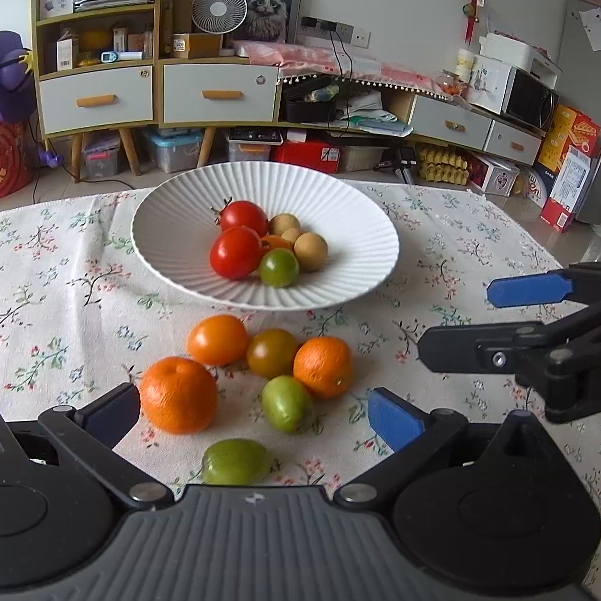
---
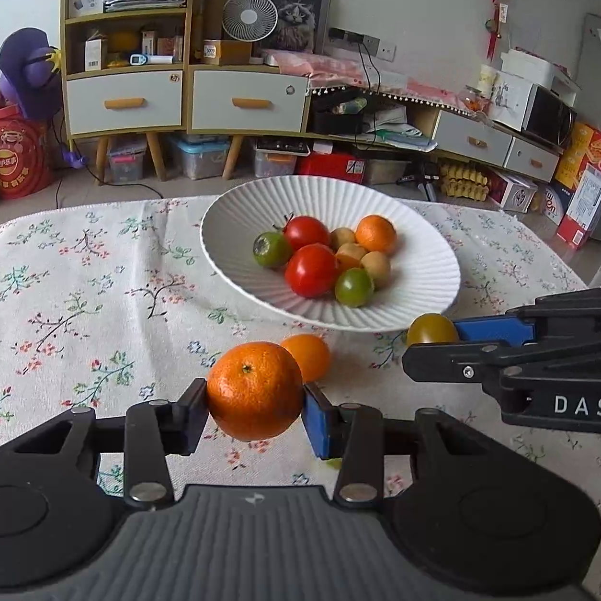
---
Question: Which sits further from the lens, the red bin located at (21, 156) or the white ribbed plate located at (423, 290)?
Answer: red bin

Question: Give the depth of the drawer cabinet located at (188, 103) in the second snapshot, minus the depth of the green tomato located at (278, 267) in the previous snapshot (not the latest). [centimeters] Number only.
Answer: 72

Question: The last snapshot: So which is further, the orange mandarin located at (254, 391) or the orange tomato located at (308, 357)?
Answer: orange tomato

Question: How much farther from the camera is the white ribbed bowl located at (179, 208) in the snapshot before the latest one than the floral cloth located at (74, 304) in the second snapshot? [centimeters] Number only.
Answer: 5

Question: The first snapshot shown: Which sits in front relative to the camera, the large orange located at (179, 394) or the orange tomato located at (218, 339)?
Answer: large orange

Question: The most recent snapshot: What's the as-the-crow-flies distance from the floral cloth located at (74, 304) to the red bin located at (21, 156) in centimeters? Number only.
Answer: 109

